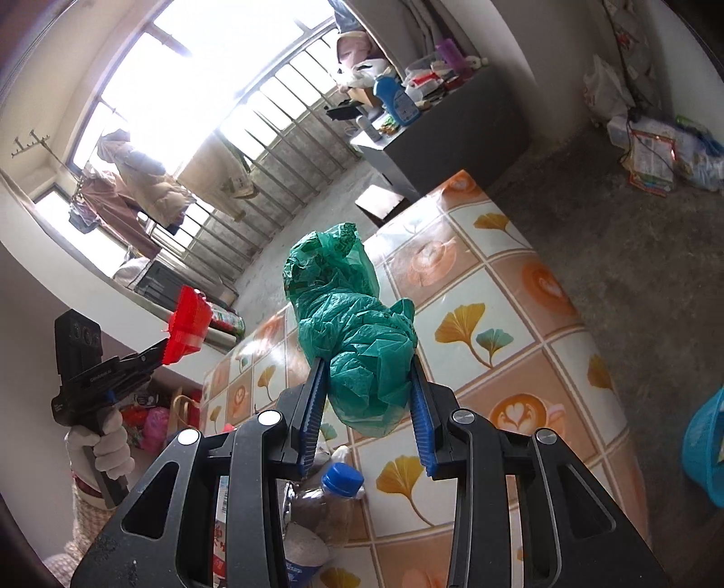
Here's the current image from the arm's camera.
Q1. Estimate depth: the blue cap located at (x=343, y=479).
A1. 19.0 cm.

Q2. the camera and the crumpled green plastic bag located at (x=353, y=329) less than 5 cm apart? Reply YES or NO.
A2. NO.

Q3. What's the camera's distance to the table located at (x=520, y=316)?
A3. 19.9 cm.

Q4. How far are the red wrapper located at (x=188, y=326) and the crumpled green plastic bag located at (x=353, y=329) from each other?
A4. 19.7 cm.

